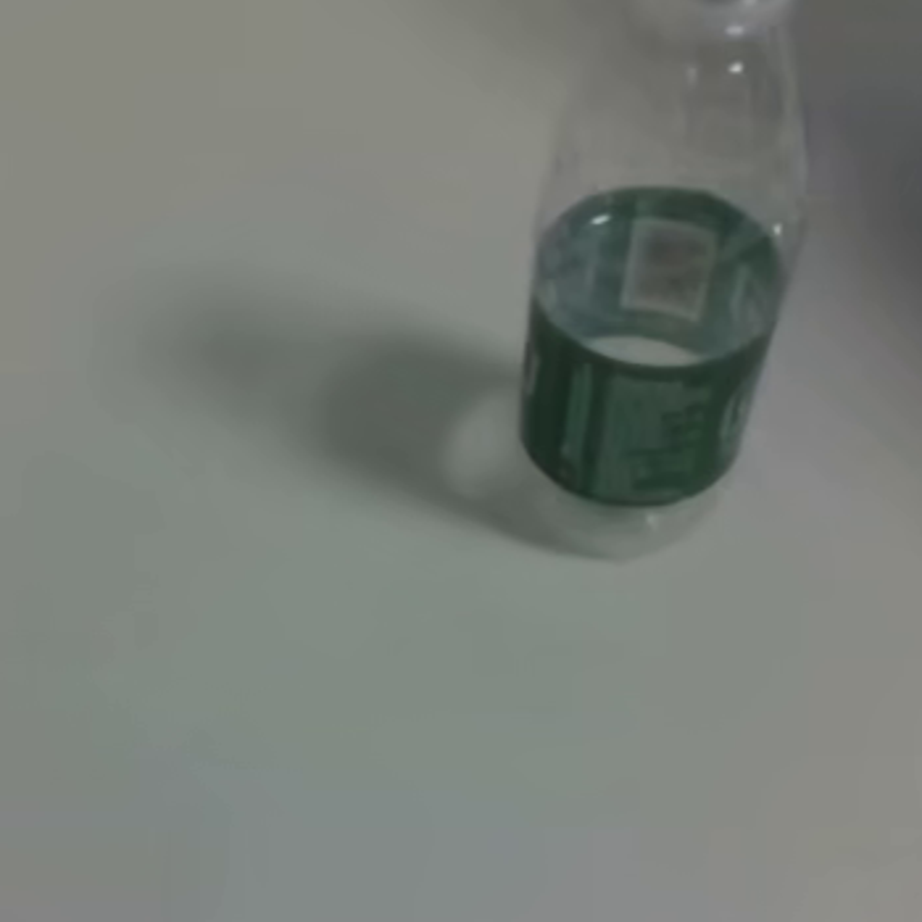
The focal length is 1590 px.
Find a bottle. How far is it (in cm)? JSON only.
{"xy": [675, 206], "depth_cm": 34.2}
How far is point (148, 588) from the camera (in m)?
0.414
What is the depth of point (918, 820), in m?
0.371
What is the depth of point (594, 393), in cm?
37.1
